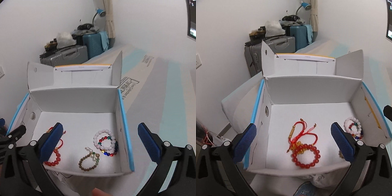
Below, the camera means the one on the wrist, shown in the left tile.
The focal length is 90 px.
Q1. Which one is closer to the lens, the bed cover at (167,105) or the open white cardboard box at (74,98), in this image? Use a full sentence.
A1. Of the bed cover at (167,105) and the open white cardboard box at (74,98), the lower depth value goes to the open white cardboard box.

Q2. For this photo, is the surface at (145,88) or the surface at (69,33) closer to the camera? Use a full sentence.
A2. Looking at the surface at (145,88) and the surface at (69,33), what sits nearer the lens is the surface at (145,88).

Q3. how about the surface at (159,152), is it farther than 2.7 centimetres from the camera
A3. Yes

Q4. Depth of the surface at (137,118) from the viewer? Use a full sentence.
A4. From the lens, the surface at (137,118) is about 32.9 centimetres away.

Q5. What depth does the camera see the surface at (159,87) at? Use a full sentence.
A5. The surface at (159,87) sits 48.7 centimetres from the camera.

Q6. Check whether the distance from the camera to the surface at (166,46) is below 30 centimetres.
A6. No

